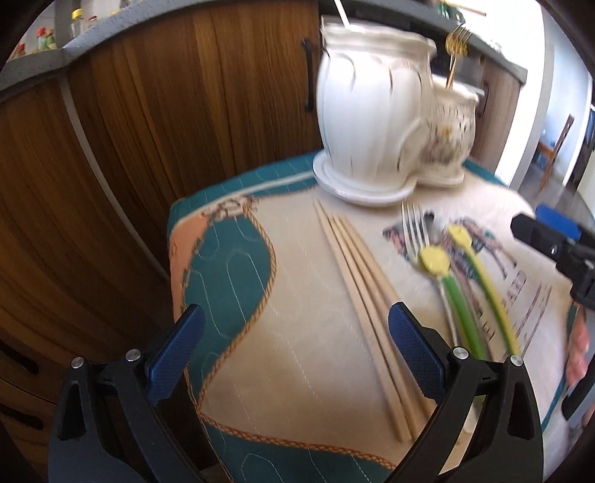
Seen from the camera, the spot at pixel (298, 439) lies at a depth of 8.7 cm.
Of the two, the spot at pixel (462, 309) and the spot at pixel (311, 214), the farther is the spot at pixel (311, 214).
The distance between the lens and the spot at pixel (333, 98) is 13.1 cm.
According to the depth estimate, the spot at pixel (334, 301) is 14.3 cm from the camera.
